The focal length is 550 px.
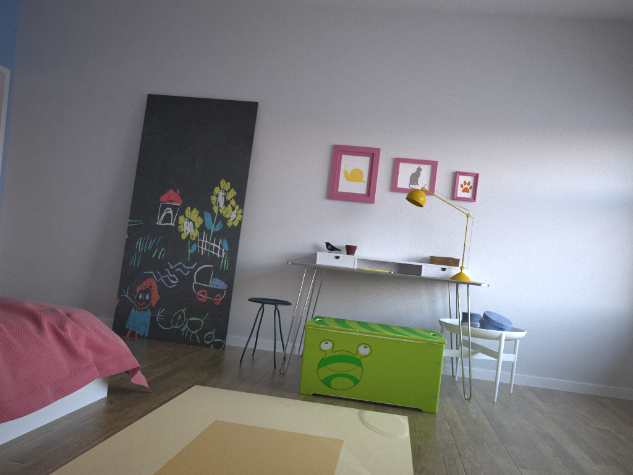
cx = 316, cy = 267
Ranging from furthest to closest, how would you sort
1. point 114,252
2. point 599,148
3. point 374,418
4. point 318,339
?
point 114,252 → point 599,148 → point 318,339 → point 374,418

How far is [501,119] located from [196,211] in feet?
8.25

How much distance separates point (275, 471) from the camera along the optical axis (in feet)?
6.61

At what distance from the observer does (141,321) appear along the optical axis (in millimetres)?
4424

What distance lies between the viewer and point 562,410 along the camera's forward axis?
3.51 metres

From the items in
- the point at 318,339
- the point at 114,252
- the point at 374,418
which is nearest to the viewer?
the point at 374,418

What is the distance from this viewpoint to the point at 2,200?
4824 millimetres

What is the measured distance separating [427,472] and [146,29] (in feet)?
13.7

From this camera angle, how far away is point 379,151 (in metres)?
4.35

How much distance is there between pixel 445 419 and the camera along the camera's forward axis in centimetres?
300

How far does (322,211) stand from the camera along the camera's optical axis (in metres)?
4.44

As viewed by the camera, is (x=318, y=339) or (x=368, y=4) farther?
(x=368, y=4)

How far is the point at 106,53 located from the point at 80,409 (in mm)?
3392

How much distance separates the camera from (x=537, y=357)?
13.8 feet

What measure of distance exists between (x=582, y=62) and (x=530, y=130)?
2.08 ft

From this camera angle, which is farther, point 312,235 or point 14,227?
point 14,227

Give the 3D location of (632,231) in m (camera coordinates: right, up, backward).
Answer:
(2.38, 0.27, -4.12)

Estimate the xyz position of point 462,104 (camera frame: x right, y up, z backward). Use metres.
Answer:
(1.14, 1.27, -4.28)

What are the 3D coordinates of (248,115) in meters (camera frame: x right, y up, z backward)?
(-0.55, 1.24, -4.47)

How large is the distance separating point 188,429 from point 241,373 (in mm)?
1206

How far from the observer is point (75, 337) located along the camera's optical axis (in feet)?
7.71

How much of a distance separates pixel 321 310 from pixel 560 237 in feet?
6.36

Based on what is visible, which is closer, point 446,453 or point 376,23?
point 446,453
